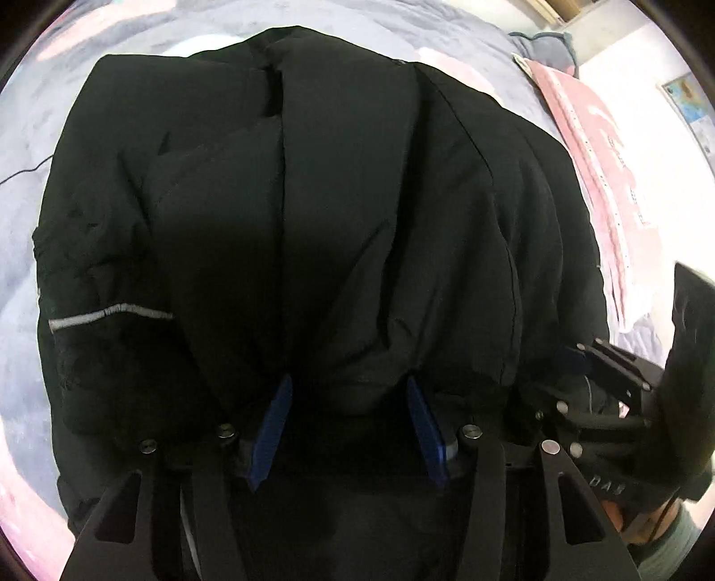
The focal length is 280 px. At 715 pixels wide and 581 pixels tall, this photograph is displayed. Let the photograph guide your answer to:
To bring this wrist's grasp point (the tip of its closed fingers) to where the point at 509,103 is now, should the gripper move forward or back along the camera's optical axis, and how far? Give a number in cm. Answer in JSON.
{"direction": "forward", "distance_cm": 22.5}

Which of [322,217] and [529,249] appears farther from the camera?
[529,249]

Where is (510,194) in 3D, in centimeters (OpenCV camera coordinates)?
(8.6, -5.9, 12.5)

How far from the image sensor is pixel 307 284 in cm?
11.6

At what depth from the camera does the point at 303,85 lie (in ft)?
0.370

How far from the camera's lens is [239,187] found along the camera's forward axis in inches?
4.46

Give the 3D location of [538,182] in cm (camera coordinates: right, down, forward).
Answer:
(11.0, -7.2, 12.6)

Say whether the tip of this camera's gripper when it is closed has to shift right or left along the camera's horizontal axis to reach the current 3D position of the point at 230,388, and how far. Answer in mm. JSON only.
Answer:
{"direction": "left", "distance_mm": 56}

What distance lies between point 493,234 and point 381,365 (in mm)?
81

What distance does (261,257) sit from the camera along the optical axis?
11.7 cm

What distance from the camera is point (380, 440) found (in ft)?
0.388

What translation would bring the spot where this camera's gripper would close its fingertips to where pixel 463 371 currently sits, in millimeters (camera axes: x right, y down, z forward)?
(57, 0, 0)

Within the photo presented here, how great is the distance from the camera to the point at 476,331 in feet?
0.408

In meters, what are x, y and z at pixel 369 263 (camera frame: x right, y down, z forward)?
(0.007, -0.017, 0.116)

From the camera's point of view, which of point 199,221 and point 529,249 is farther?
point 529,249

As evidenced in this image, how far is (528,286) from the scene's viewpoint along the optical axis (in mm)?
139

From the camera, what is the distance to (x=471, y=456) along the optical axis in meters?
0.068

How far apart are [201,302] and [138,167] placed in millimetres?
96

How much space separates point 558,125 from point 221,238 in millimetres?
733

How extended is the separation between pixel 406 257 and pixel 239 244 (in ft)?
0.244

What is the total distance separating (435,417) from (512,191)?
0.405 feet

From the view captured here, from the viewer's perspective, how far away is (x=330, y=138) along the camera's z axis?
0.115 metres

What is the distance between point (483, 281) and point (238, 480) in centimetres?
12.6

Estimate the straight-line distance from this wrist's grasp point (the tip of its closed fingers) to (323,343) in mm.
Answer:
27
